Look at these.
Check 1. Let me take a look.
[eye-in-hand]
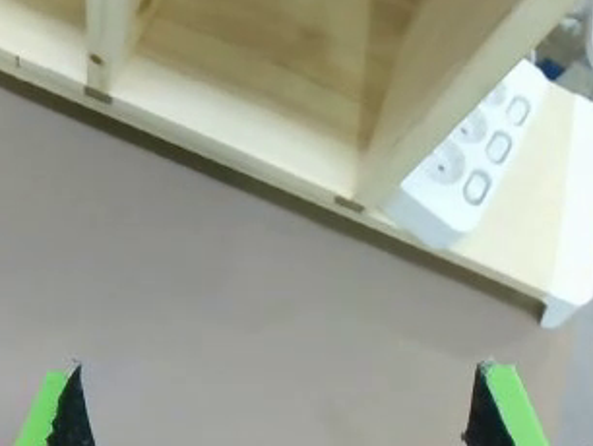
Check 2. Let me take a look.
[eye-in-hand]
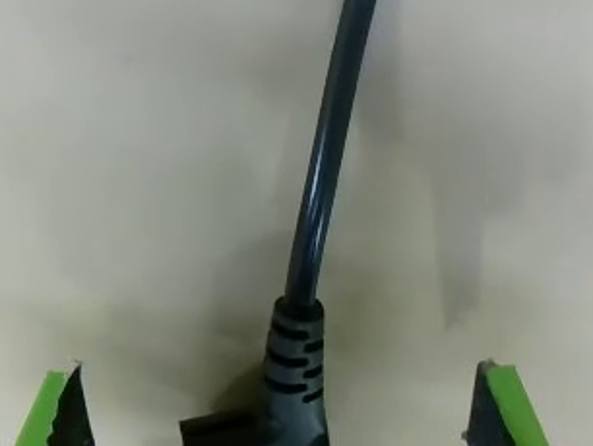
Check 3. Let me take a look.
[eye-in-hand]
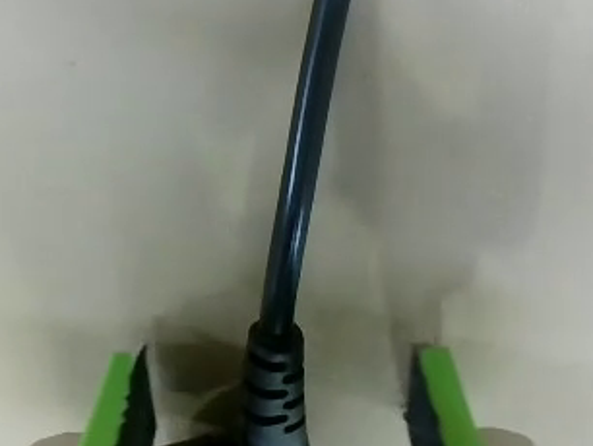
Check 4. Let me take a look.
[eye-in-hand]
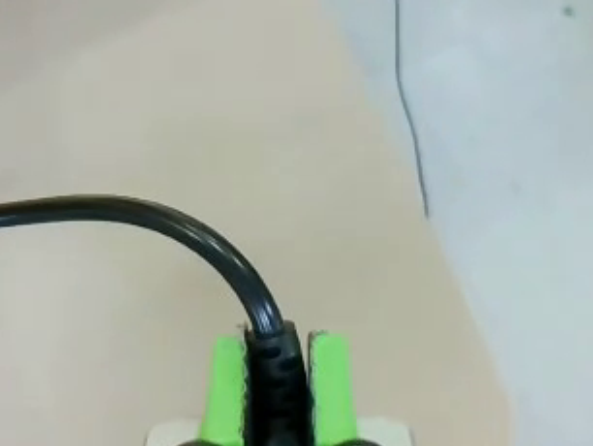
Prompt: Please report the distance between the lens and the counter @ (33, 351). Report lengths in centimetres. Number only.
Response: 38

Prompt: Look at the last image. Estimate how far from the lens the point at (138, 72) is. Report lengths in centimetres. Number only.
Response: 39

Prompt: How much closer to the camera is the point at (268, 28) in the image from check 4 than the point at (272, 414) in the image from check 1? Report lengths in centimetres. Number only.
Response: 9

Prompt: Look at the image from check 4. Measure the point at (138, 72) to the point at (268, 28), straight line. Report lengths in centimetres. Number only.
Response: 8

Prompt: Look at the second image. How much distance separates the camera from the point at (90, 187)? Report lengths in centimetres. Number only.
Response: 16

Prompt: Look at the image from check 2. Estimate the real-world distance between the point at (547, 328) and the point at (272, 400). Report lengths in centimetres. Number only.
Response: 7

